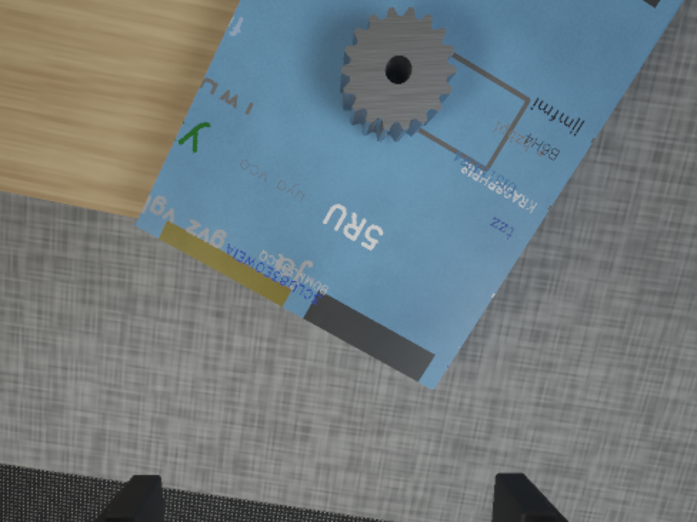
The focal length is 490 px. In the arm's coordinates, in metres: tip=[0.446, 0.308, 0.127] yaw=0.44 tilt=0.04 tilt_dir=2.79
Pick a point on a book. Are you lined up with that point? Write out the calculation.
Book: pixel (409, 201)
Where the gripper would land: (330, 369)
Offset right in the image ≈ 0.029 m
Offset up in the image ≈ 0.070 m
Image right, in the arm's axes = (cos(yaw), sin(yaw)) = (cos(0.44), sin(0.44)) = (0.905, 0.426)
Image up, in the arm's axes = (-sin(yaw), cos(yaw)) = (-0.426, 0.905)
Move = offset right · image right + offset up · image up = 0.029 · (0.905, 0.426) + 0.070 · (-0.426, 0.905) = (-0.004, 0.076) m
Target = tip + move = (0.446, 0.308) + (-0.004, 0.076) = (0.442, 0.384) m
Length of the move = √((-0.004)² + 0.076²) = 0.076 m
Lined up (within 0.02 m)? 0.076 ≥ 0.02, so no
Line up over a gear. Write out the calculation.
Gear: pixel (403, 59)
Where the gripper would land: (330, 369)
Offset right in the image ≈ 0.022 m
Offset up in the image ≈ 0.112 m
Image right, in the arm's axes = (cos(yaw), sin(yaw)) = (cos(0.44), sin(0.44)) = (0.905, 0.426)
Image up, in the arm's axes = (-sin(yaw), cos(yaw)) = (-0.426, 0.905)
Move = offset right · image right + offset up · image up = 0.022 · (0.905, 0.426) + 0.112 · (-0.426, 0.905) = (-0.028, 0.111) m
Target = tip + move = (0.446, 0.308) + (-0.028, 0.111) = (0.418, 0.419) m
Length of the move = √((-0.028)² + 0.111²) = 0.114 m
Lined up before the move (within 0.02 m)? 0.114 ≥ 0.02, so no
